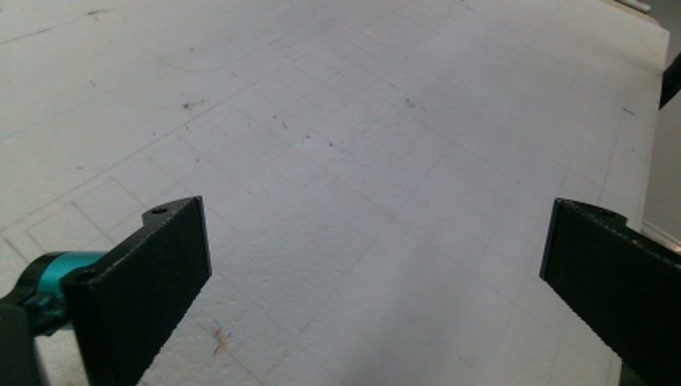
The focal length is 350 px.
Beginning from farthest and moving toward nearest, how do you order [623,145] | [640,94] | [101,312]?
[640,94]
[623,145]
[101,312]

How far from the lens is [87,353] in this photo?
0.058 m

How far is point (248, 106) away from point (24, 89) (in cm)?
12.3

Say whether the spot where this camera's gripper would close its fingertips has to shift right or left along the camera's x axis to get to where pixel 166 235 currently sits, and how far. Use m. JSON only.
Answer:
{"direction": "left", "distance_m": 0.049}

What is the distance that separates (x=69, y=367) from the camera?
0.374 feet

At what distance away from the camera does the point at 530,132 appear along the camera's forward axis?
0.825ft

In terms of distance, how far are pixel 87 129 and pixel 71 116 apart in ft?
0.047

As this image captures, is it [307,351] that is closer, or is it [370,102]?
[307,351]

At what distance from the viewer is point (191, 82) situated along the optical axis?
222mm

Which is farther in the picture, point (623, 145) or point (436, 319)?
point (623, 145)

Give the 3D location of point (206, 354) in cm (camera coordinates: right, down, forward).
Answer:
(-5.2, 6.2, 13.4)

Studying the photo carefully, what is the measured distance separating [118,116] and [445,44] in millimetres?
260

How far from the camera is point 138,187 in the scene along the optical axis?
0.561ft

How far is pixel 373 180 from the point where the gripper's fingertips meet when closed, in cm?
8.7

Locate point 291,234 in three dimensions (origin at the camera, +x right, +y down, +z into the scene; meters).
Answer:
(-0.024, 0.020, 0.171)

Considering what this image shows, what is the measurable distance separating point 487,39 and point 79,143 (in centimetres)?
33.1

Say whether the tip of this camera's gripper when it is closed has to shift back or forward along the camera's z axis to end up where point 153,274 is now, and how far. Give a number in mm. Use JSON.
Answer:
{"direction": "back", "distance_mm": 42}

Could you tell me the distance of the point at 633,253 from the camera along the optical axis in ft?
0.217

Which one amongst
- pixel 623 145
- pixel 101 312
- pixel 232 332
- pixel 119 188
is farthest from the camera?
pixel 623 145

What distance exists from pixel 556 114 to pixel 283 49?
0.711ft

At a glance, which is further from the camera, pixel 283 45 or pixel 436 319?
pixel 283 45

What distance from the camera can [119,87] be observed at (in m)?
0.209

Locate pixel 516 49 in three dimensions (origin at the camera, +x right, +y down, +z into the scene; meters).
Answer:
(0.164, -0.134, 0.323)

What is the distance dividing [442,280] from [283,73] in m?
0.172

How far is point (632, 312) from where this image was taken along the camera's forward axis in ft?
0.217

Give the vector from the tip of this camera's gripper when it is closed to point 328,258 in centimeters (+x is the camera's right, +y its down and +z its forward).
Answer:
(-1.5, 2.3, 5.3)

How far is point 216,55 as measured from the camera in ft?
0.794
